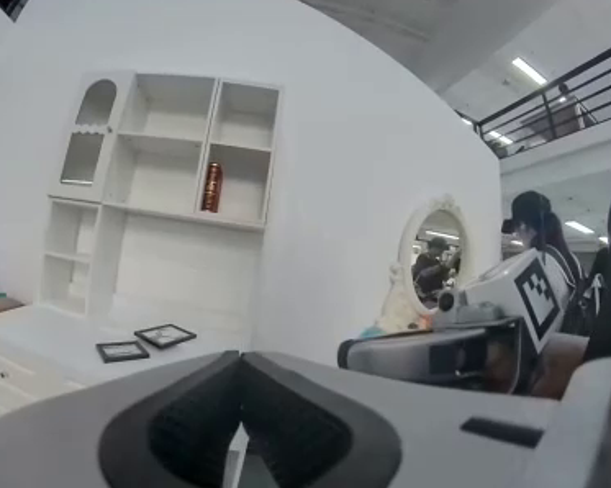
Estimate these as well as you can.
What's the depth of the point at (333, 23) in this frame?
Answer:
~4.8 ft
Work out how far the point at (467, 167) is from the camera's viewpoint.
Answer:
~5.6 ft
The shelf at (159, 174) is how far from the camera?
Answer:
~3.5 ft
